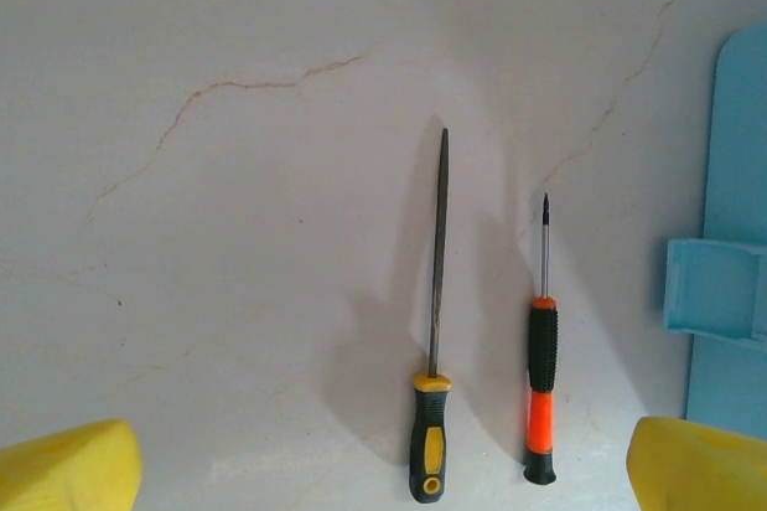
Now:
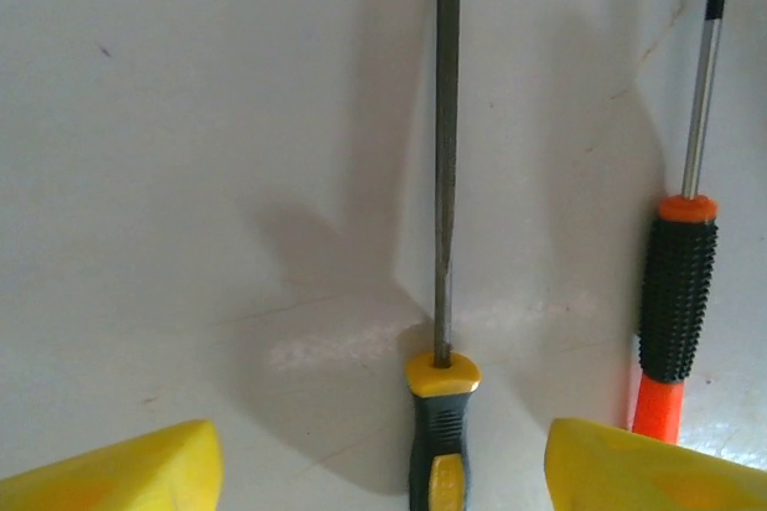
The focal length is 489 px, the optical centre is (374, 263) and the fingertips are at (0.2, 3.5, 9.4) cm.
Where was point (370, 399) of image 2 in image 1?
[392, 398]
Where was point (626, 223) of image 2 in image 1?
[517, 310]
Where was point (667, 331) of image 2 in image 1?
[540, 363]
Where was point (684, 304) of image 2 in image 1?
[546, 348]
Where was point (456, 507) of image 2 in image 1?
[438, 461]
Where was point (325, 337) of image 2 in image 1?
[373, 361]
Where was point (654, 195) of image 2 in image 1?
[529, 297]
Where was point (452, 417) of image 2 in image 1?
[438, 405]
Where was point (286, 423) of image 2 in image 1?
[346, 412]
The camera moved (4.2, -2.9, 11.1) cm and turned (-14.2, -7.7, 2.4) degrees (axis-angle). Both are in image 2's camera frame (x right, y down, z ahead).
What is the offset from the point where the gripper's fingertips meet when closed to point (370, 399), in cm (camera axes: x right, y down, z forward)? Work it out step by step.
Match in image 1: (392, 398)
Lens distortion: small
Corrected for the turn = (392, 398) rotated by (14.2, 7.7, -2.4) degrees = (460, 272)
Shift in y = 272 - 399 = -127 px
Pixels from centre = 272 - 263 = 9 px
Depth = (focal length × move down - pixels from centre × move ahead) / shift = (489 × (-2.9) - 9 × 11.1) / (-127) = (-1418.1 - 99.9) / (-127) = -1518 / (-127) = 12.0 cm
Right of the camera = (x - centre x) × depth / focal length = (370 - 374) × 12.0 / 489 = -0.1 cm
Down from the camera = (y - centre y) × depth / focal length = (399 - 263) × 12.0 / 489 = 3.3 cm
From the fingertips = (right, down, depth) - fingertips = (-0.1, 3.3, 12.0) - (0.2, 3.5, 9.4) = (-0.3, -0.2, 2.6) cm
Would the fingertips close on that exact spot? no
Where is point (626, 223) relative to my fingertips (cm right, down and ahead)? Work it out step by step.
Match in image 1: (517, 310)
Lens distortion: small
Corrected for the turn = (517, 310) rotated by (14.2, 7.7, -2.4) degrees = (593, 179)
Shift in y = 179 - 223 = -44 px
Pixels from centre = 179 - 263 = -84 px
Depth = (focal length × move down - pixels from centre × move ahead) / shift = (489 × (-2.9) - (-84) × 11.1) / (-44) = (-1418.1 - (-932.4)) / (-44) = -485.7 / (-44) = 11.0 cm
Right of the camera = (x - centre x) × depth / focal length = (626 - 374) × 11.0 / 489 = 5.7 cm
Down from the camera = (y - centre y) × depth / focal length = (223 - 263) × 11.0 / 489 = -0.9 cm
From the fingertips = (right, down, depth) - fingertips = (5.7, -0.9, 11.0) - (0.2, 3.5, 9.4) = (5.5, -4.4, 1.6) cm
Would the fingertips close on that exact spot? no
